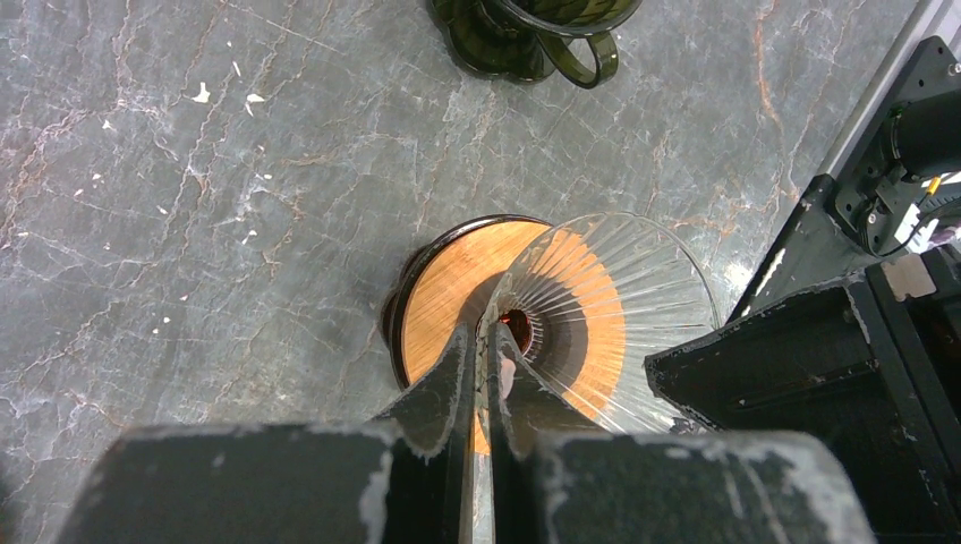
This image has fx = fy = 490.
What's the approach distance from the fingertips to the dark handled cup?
21.8 centimeters from the fingertips.

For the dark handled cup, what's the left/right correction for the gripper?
I'd say 1.2 centimeters right.

